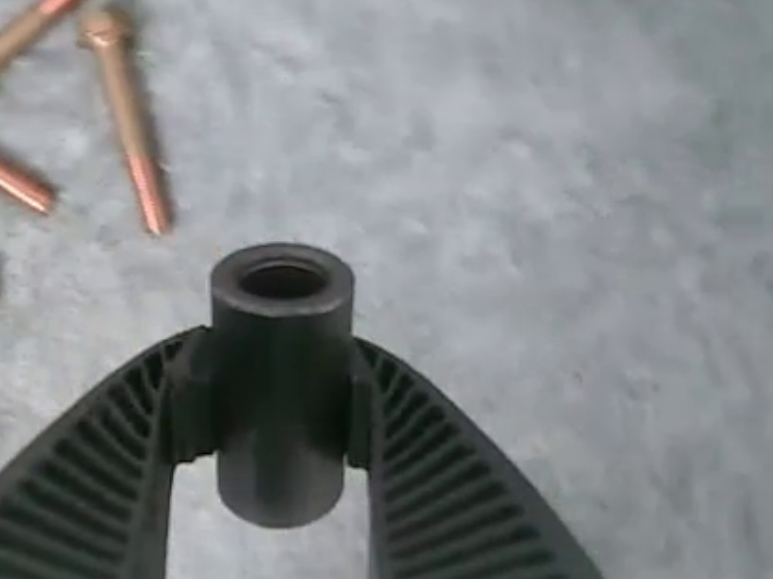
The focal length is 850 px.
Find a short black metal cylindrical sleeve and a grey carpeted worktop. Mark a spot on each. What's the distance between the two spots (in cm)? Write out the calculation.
Short black metal cylindrical sleeve: at (279, 349), depth: about 11.5 cm
Grey carpeted worktop: at (653, 51), depth: about 26.8 cm
Difference in the image plane: about 12.9 cm
Depth difference = 26.8 - 11.5 = 15.3 cm
Straight-line distance = sqrt(difference in the image plane^2 + depth difference^2) = sqrt(12.9^2 + 15.3^2) = 20.0 cm
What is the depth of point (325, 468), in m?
0.126
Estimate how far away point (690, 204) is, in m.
0.270
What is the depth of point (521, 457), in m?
0.279
